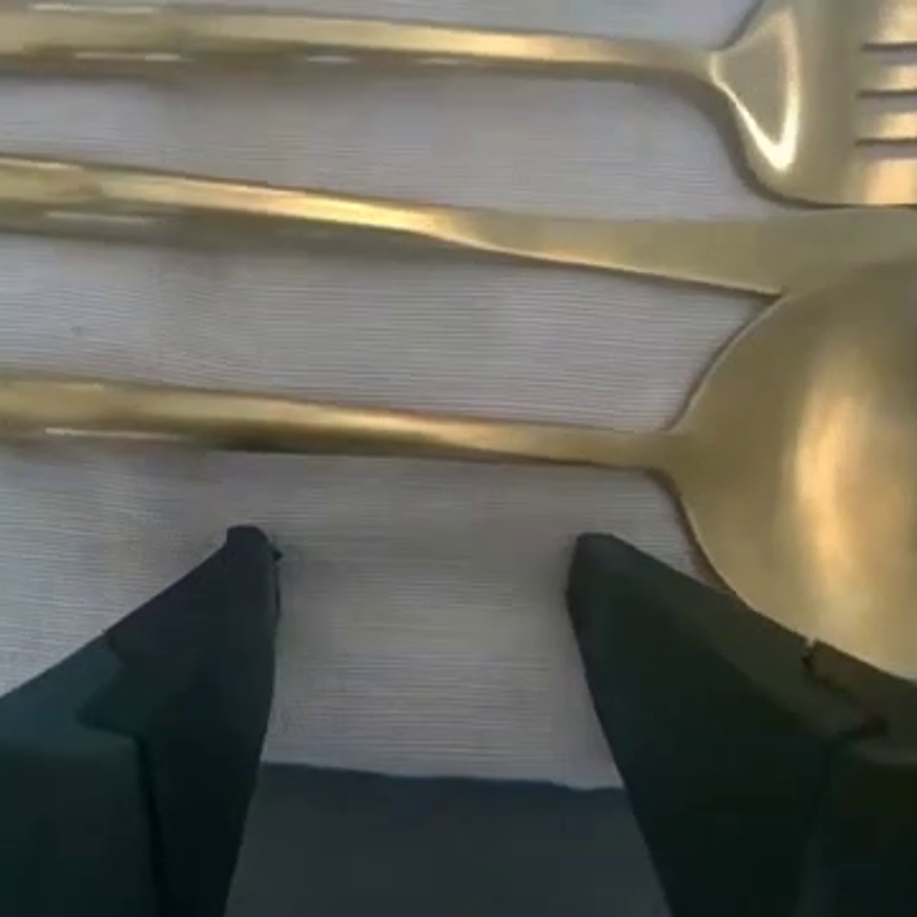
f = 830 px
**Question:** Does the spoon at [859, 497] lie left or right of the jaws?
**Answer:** Right, as far as I can tell.

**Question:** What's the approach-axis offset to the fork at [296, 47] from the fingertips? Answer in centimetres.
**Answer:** The fork at [296, 47] is 1.8 cm ahead.

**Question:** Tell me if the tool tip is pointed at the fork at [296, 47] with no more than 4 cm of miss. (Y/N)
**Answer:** N

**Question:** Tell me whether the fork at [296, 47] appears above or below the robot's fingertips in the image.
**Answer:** The fork at [296, 47] appears above the robot's fingertips in the image.

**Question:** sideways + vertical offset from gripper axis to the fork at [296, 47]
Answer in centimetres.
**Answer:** It's 1.7 cm left and 6.8 cm up.

